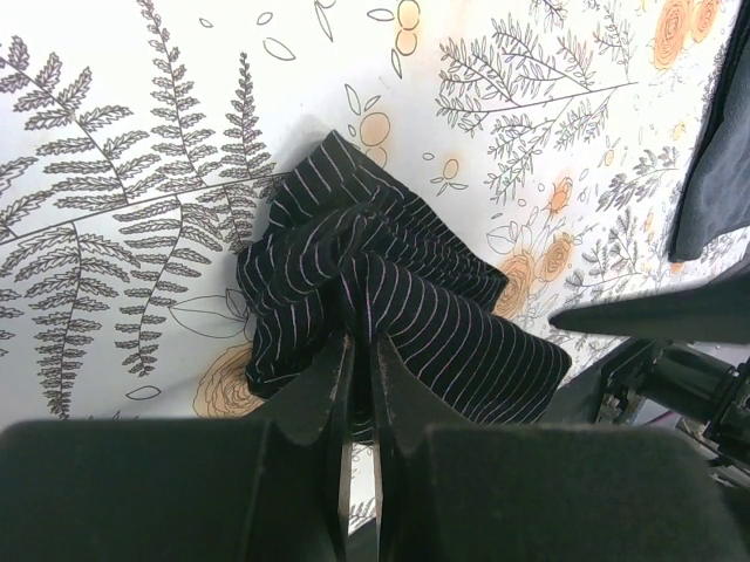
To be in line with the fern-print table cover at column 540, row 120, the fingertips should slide 3.1in right.
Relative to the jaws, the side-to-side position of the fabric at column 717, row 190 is 10.9in right.
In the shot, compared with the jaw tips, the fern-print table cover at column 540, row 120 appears higher.
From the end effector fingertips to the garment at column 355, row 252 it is 1.2in.
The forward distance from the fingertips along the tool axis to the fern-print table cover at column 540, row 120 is 4.3in.
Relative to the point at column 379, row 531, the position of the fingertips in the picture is higher.
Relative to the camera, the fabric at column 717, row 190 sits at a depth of 14.1in.
